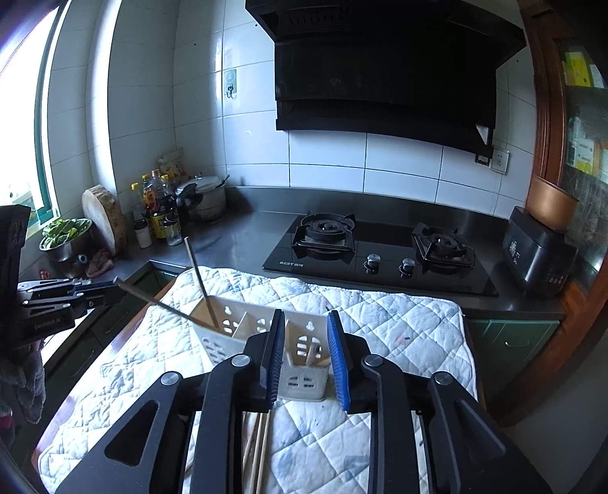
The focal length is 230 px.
The photo places the spot at column 271, row 269 at a depth of 26.2 inches.
The photo places the spot at column 250, row 287 at a depth of 22.3 inches.
The photo places the spot at column 220, row 193 at a depth of 38.1 inches.
The photo places the spot at column 215, row 389 at a depth of 2.4 inches.
The photo places the spot at column 160, row 158 at a depth of 36.9 inches.
The photo places the spot at column 208, row 315 at a depth of 12.4 inches.
